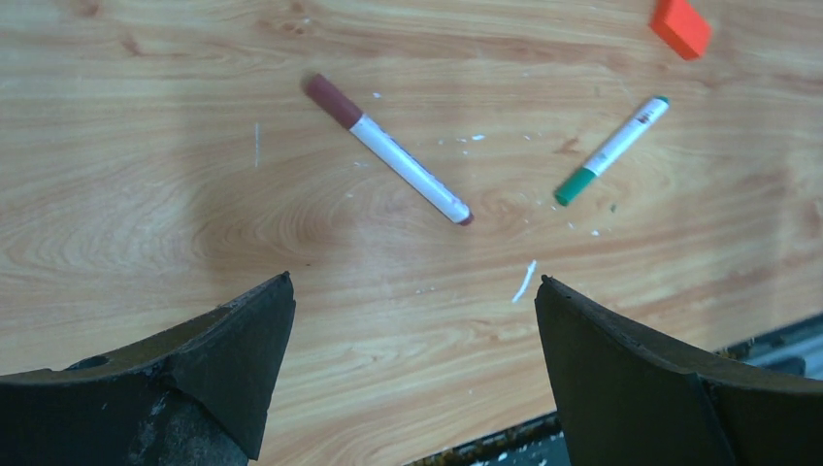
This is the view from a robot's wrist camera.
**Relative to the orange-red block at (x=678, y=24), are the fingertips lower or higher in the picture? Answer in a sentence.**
The fingertips are lower in the picture.

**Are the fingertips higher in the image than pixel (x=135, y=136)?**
No.

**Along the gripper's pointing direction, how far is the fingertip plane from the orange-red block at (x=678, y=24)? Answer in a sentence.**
The along-axis distance from the fingertips to the orange-red block at (x=678, y=24) works out to 23.5 centimetres.

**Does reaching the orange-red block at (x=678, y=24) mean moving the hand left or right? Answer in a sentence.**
The lateral correction needed for the orange-red block at (x=678, y=24) is to the right.

